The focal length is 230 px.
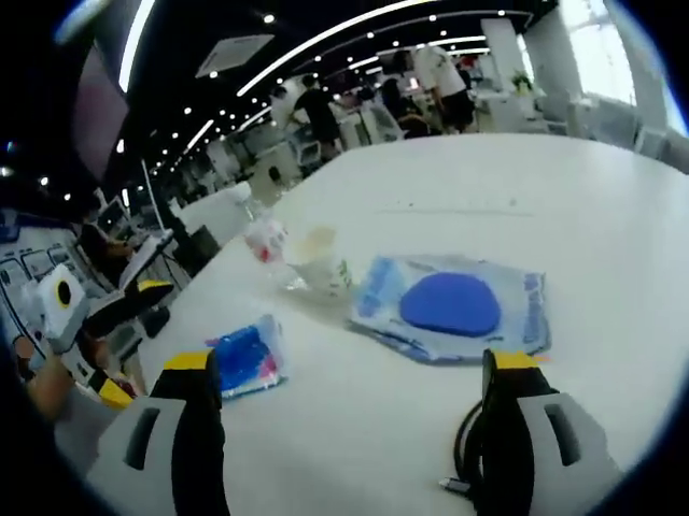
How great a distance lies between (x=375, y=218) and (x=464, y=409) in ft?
1.16

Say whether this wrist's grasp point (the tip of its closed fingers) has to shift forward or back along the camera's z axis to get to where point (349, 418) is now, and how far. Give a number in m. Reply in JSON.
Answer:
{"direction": "forward", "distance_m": 0.041}

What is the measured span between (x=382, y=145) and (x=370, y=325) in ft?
2.90

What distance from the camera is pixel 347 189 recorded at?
0.60m

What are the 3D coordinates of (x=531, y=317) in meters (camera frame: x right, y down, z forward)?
(0.172, 0.061, 0.159)

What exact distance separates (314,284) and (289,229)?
0.30m

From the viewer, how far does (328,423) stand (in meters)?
0.17

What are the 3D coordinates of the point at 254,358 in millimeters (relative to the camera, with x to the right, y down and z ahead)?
(-116, 128, 242)

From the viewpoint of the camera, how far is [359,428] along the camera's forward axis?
0.518 ft

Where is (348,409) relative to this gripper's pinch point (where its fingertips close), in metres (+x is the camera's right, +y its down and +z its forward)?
(-0.012, 0.089, 0.049)

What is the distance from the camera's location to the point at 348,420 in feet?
0.55

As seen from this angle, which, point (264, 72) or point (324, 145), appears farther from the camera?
point (264, 72)

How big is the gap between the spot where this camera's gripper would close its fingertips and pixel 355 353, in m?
0.11

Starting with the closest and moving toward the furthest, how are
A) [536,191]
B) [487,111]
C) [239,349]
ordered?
1. [239,349]
2. [536,191]
3. [487,111]

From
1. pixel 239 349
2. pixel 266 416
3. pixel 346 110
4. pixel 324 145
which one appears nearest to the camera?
pixel 266 416

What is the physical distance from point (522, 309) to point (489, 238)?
134 mm

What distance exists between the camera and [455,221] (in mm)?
334

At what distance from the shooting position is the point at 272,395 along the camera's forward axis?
0.21 meters

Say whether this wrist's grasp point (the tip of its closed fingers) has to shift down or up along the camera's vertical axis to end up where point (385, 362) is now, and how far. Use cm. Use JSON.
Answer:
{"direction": "down", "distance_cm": 5.2}

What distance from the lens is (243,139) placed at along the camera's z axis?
14.246 feet

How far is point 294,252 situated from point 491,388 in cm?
25.5

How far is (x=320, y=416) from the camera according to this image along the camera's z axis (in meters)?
0.18

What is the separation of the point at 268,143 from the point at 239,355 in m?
5.24

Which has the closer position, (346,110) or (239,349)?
(239,349)

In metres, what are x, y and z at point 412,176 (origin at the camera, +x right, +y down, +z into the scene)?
(0.157, -0.190, 0.529)

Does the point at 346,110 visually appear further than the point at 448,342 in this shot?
Yes

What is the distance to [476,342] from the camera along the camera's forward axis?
0.18 m
